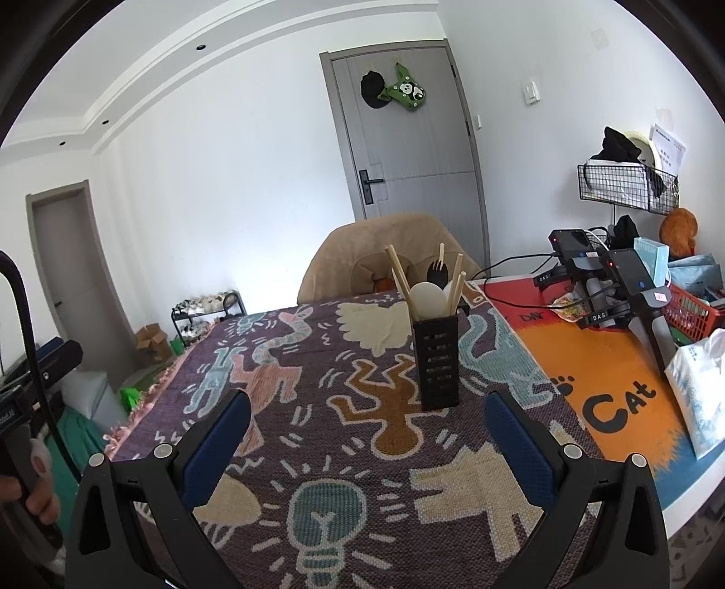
I'm trying to tell which is farther from the camera, the patterned cloth near <316, 363> or the pale spoon near <428, 299>.
patterned cloth
Please report the distance between the lens and the holder near <436, 363>. Answer in mm. Digits only.
291
In this picture, how far from the camera is the black fork near <437, 272> (mm)? Digits only.
296
How far into the scene is the surface at <134, 337>, counting from the camera (mm)? Digits only.
2139
